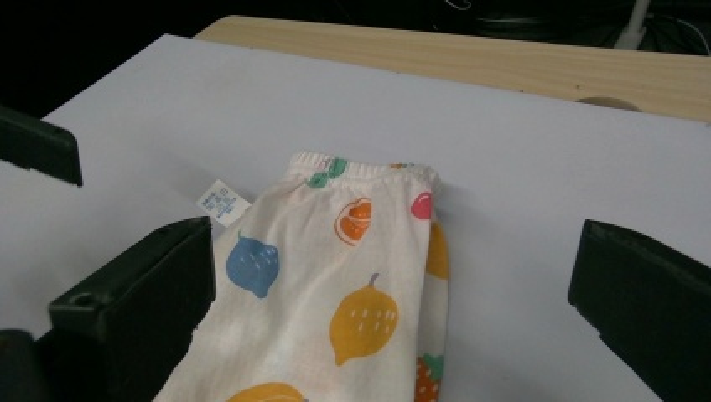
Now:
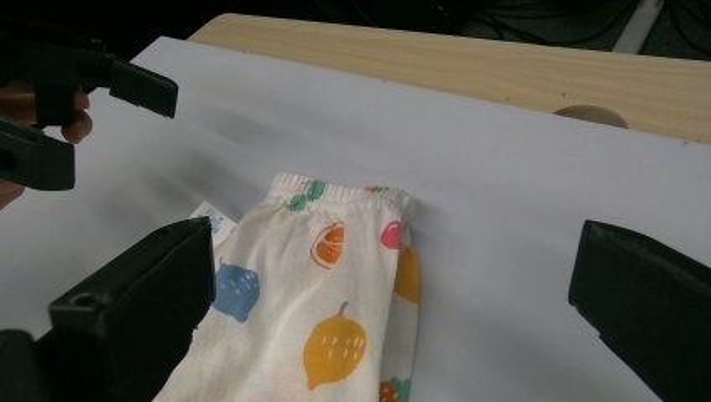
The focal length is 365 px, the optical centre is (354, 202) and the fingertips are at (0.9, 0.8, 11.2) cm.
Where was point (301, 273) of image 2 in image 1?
[323, 249]
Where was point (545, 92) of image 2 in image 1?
[559, 85]
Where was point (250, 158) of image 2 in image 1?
[261, 142]
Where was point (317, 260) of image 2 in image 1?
[341, 235]
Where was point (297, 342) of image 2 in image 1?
[322, 318]
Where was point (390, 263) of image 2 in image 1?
[422, 233]
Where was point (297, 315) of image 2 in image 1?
[321, 291]
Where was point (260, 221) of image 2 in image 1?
[279, 198]
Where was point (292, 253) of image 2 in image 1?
[314, 229]
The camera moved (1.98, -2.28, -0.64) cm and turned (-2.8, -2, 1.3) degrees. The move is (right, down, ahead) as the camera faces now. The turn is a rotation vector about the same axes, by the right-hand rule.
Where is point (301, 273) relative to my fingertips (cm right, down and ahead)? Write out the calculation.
In image 1: (323, 249)
Lens distortion: small
Corrected for the turn = (323, 249) rotated by (2.8, 2, -1.3) degrees = (337, 231)
Shift in y = 231 − 273 = -42 px
Pixels from centre = 231 − 202 = 29 px
Depth = (focal length × move down − pixels from centre × move ahead) ÷ shift = (365 × (-2.28) − 29 × (-0.64)) ÷ (-42) = (-832.2 − (-18.56)) ÷ (-42) = -813.64 ÷ (-42) = 19.4 cm
Right of the camera = (x − centre x) × depth ÷ focal length = (301 − 354) × 19.4 ÷ 365 = -2.8 cm
Down from the camera = (y − centre y) × depth ÷ focal length = (273 − 202) × 19.4 ÷ 365 = 3.8 cm
From the fingertips = (right, down, depth) − fingertips = (-2.8, 3.8, 19.4) − (0.9, 0.8, 11.2) = (-3.7, 3.0, 8.2) cm
Between the fingers? no
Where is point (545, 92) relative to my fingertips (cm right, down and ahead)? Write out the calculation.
In image 1: (559, 85)
Lens distortion: small
Corrected for the turn = (559, 85) rotated by (2.8, 2, -1.3) degrees = (577, 57)
Shift in y = 57 − 92 = -35 px
Pixels from centre = 57 − 202 = -145 px
Depth = (focal length × move down − pixels from centre × move ahead) ÷ shift = (365 × (-2.28) − (-145) × (-0.64)) ÷ (-35) = (-832.2 − 92.8) ÷ (-35) = -925 ÷ (-35) = 26.4 cm
Right of the camera ≈ 14.0 cm
Down from the camera ≈ -8.0 cm
From the fingertips = (right, down, depth) − fingertips = (14.0, -8.0, 26.4) − (0.9, 0.8, 11.2) = (13.1, -8.8, 15.2) cm
Between the fingers? no
